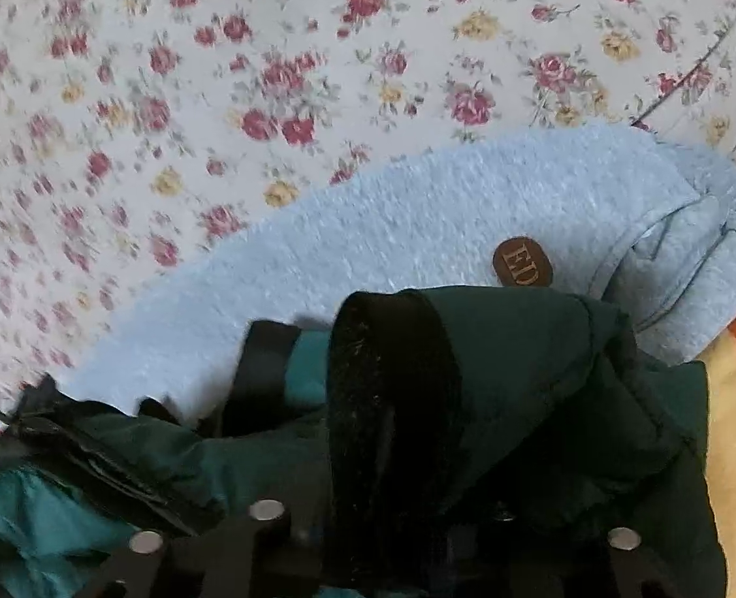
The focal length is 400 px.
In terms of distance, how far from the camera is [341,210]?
248mm

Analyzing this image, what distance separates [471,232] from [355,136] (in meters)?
0.10

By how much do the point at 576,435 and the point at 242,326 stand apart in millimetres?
225

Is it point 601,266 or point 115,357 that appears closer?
point 601,266

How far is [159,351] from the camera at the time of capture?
30.1 centimetres

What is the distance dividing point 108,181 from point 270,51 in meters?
0.18

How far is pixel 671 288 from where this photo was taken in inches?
5.93

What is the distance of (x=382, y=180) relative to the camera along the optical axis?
24.6 centimetres

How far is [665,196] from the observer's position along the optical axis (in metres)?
0.17

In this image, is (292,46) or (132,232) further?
(132,232)

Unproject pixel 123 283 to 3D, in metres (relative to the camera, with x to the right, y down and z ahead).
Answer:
(-0.228, -0.019, 0.328)

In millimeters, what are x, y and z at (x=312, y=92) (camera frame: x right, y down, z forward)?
(-38, -143, 250)

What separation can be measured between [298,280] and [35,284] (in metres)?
0.39

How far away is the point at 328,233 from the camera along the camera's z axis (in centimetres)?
24.8

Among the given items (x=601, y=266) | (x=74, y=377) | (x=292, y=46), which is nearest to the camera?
(x=601, y=266)

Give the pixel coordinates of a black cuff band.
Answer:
[391, 397]

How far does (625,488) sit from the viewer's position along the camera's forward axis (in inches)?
3.32

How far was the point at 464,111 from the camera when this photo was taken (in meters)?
0.23
